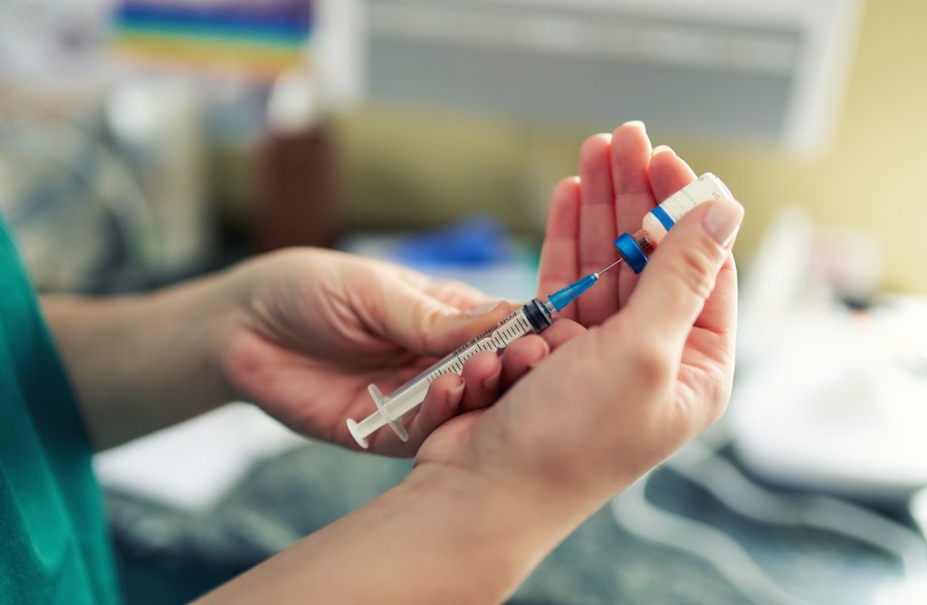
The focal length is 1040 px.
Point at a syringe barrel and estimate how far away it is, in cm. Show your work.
Pixel: (448, 366)
Edge pixels: (351, 434), (546, 304)
Size in pixels = √((546 - 351)² + (434 - 304)²) = 234 px
Physical size ≈ 8.8 cm
Distance = focal length × physical size / size in pixels = 1040 × 8.8 / 234 = 39.1 cm
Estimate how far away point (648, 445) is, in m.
0.329
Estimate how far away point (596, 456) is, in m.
0.325
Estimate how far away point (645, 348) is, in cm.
31.9
